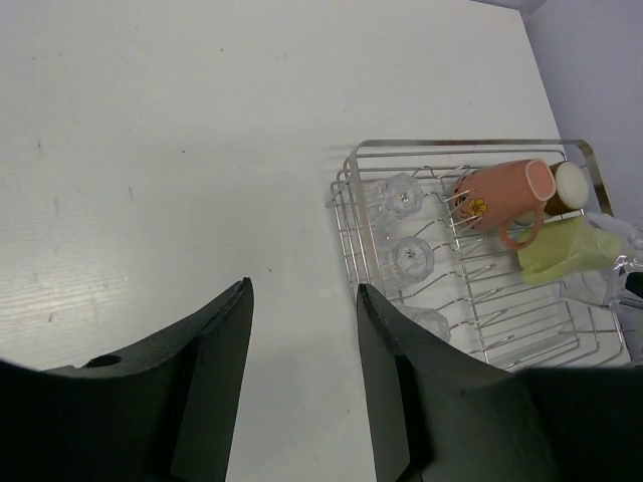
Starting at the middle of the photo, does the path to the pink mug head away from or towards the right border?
towards
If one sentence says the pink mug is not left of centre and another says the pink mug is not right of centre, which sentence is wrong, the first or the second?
the second
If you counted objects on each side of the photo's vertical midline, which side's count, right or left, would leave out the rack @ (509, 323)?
left
